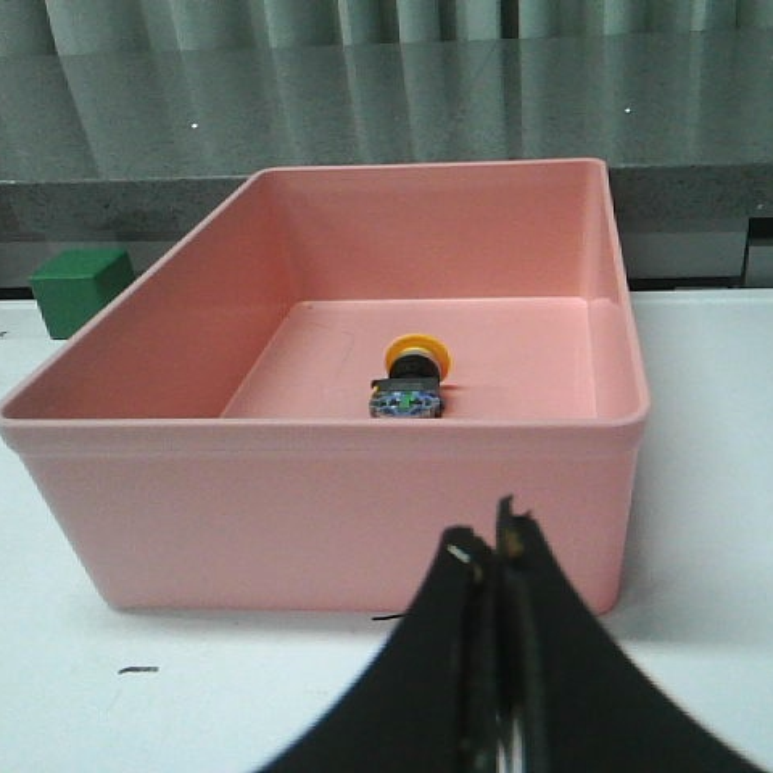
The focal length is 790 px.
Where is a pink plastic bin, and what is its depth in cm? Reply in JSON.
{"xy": [314, 427], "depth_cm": 27.7}
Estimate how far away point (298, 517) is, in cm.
30.2
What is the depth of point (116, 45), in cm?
117.9
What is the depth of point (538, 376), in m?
0.486
